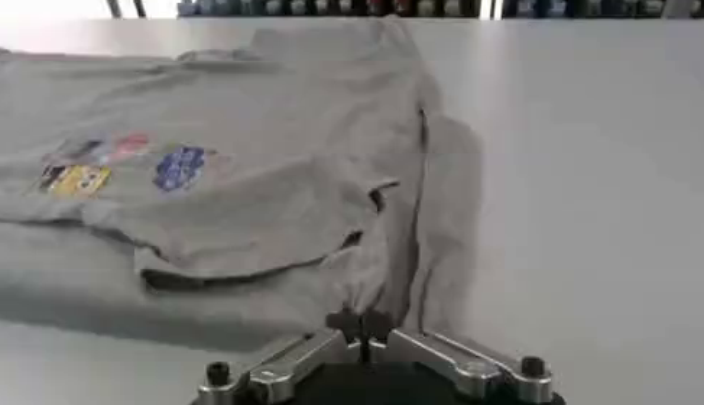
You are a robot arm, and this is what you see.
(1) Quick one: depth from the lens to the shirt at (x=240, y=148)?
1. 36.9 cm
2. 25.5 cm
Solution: 1.
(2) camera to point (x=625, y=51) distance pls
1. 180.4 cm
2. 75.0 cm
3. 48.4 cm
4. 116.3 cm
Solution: 3.
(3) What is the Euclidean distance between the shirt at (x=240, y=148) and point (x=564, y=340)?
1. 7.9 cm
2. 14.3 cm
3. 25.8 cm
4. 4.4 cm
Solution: 3.
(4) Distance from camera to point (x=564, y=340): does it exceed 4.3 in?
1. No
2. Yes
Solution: 2.
